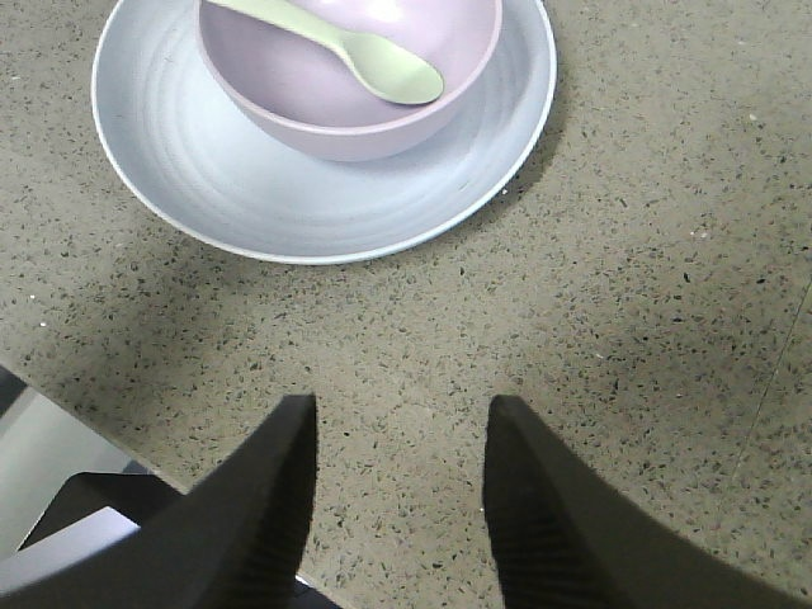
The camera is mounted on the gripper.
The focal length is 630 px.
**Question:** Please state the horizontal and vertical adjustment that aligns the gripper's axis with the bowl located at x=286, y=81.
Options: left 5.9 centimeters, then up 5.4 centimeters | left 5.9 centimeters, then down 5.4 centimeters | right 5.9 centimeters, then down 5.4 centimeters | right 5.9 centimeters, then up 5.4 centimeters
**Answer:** left 5.9 centimeters, then up 5.4 centimeters

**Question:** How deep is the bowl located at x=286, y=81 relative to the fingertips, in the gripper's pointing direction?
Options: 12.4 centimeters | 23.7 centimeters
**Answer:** 23.7 centimeters

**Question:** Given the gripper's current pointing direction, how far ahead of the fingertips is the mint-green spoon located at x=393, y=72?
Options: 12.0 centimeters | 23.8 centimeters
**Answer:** 23.8 centimeters

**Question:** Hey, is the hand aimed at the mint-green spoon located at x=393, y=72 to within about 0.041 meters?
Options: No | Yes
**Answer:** No

